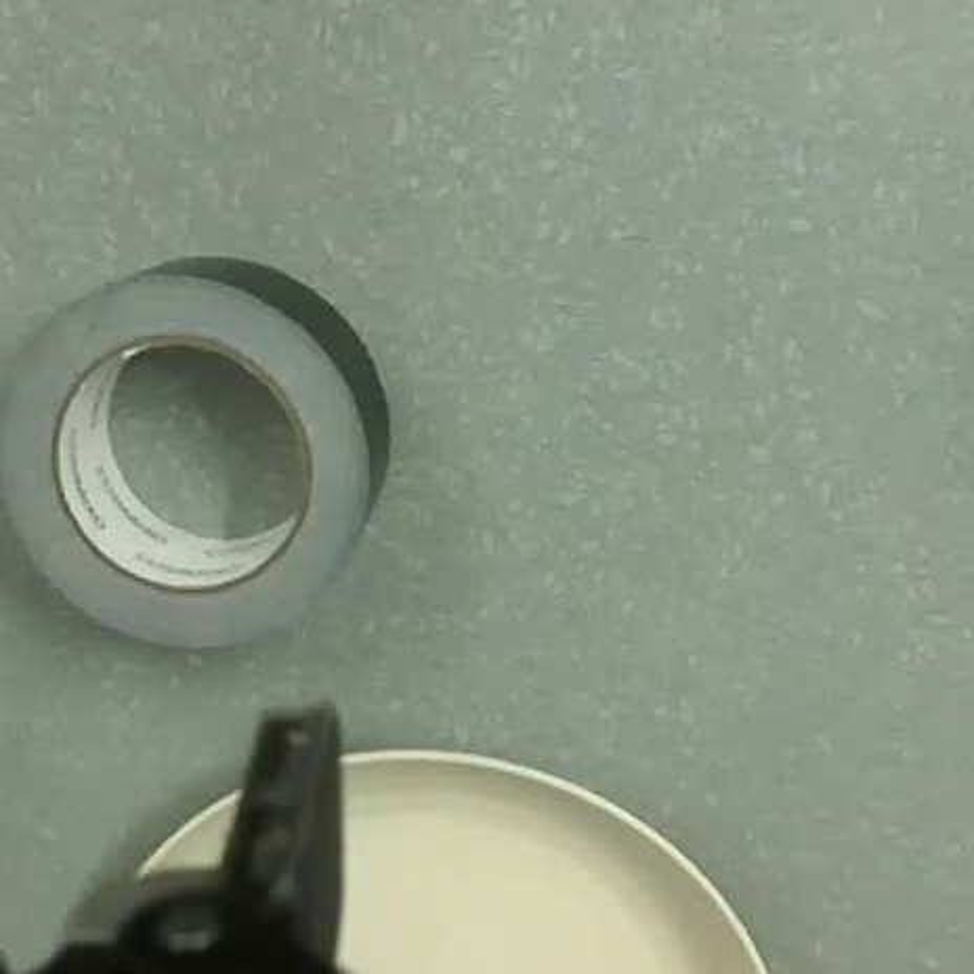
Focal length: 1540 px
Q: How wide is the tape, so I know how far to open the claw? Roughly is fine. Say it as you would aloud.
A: thirteen centimetres
